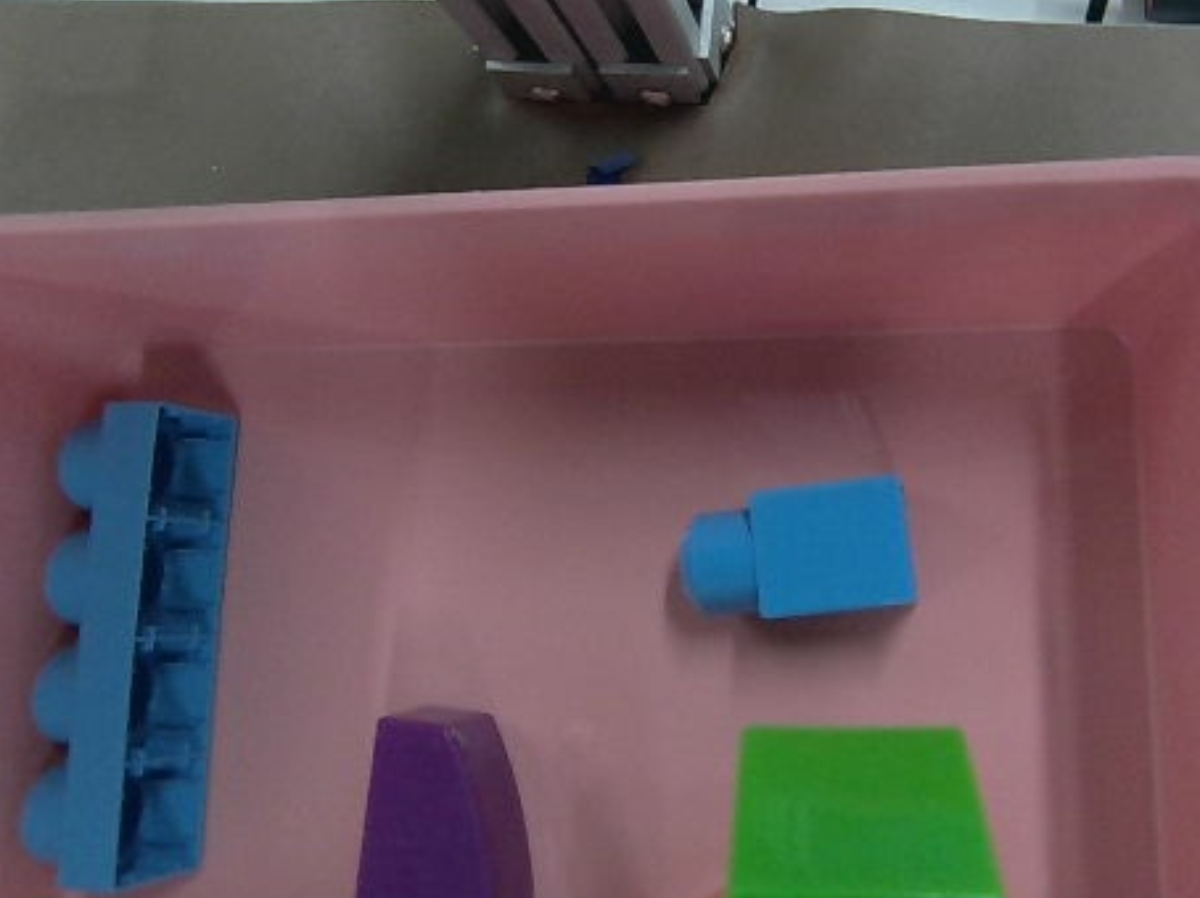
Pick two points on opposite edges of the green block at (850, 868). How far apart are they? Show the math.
Actual size: about 3.0 cm
Endpoints: (730, 868), (997, 868)
Size in the image = 997 - 730 = 267 px
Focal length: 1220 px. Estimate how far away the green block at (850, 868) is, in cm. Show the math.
Depth = focal length * actual size / size in the image = 1220 * 3.0 / 267 = 13.7 cm
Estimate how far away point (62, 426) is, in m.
0.358
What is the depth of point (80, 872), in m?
0.317
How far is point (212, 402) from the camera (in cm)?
36.9
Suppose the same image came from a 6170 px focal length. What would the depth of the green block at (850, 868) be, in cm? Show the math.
Depth = focal length * actual size / size in the image = 6170 * 3.0 / 267 = 69.3 cm
